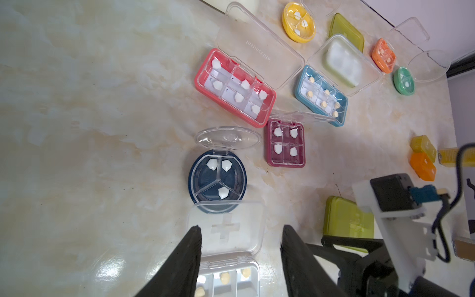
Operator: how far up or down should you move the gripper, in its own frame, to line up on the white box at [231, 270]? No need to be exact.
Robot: 0.13 meters down
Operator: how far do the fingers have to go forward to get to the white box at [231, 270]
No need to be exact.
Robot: About 0.05 meters
